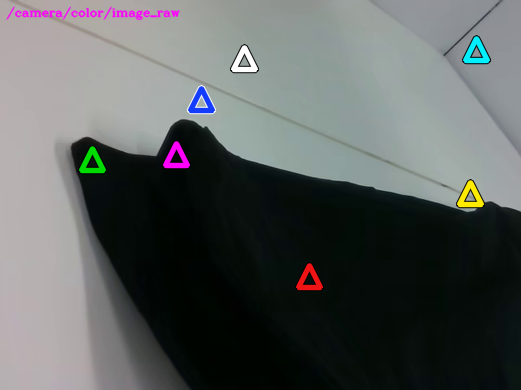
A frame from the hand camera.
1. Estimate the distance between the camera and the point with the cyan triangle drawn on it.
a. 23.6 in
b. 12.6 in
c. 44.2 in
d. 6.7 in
c
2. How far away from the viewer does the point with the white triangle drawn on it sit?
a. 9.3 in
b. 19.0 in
b
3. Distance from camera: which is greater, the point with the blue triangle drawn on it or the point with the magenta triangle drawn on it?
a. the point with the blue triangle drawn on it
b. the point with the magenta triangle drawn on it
a
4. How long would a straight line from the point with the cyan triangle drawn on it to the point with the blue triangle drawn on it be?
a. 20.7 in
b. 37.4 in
b
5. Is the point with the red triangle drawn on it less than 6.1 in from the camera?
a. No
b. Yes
a
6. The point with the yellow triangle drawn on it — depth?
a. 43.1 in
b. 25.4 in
b
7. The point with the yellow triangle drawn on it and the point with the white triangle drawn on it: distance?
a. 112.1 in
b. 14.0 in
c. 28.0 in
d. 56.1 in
b
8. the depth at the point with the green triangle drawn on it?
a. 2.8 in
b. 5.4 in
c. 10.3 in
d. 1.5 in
c
